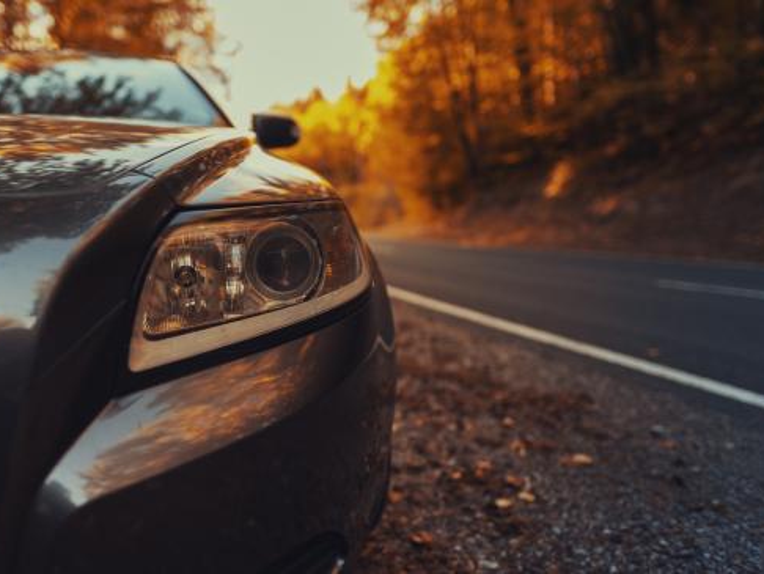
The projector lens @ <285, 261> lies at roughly 95 centimetres from the camera.
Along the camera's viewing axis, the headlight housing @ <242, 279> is 91 centimetres out.
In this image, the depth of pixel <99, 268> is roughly 79 centimetres.
